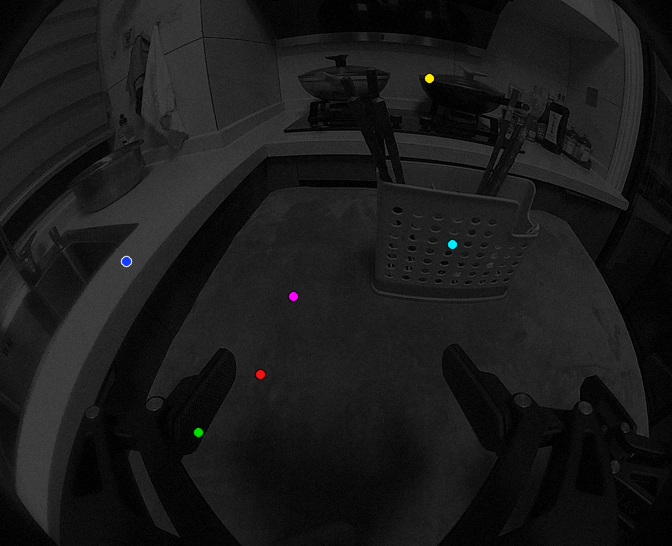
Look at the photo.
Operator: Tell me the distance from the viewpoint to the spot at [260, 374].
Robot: Around 0.244 m.
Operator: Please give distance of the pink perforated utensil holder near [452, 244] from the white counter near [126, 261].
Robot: The distance is about 0.425 m.
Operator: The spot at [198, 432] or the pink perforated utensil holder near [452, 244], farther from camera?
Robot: The pink perforated utensil holder near [452, 244] is farther.
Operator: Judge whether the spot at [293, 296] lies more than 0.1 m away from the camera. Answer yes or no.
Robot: Yes.
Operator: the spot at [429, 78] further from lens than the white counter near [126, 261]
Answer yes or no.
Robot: Yes.
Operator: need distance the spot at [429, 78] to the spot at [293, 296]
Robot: Roughly 0.849 m.
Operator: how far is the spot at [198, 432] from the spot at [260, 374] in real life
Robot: Close to 0.189 m.
